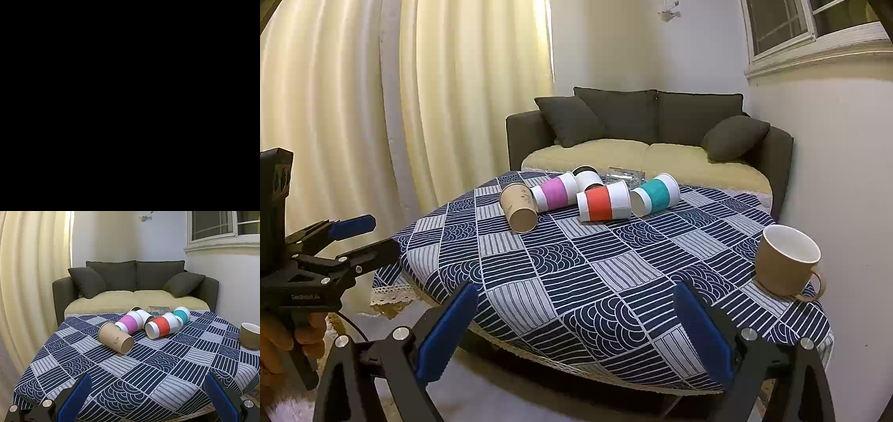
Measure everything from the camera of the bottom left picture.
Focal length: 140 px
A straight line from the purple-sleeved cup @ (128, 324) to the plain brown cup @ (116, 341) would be 0.10 m long.
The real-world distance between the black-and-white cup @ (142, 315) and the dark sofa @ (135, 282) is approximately 1.04 m.
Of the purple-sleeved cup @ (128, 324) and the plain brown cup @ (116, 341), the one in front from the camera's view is the plain brown cup.
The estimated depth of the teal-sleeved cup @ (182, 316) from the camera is 0.49 m.
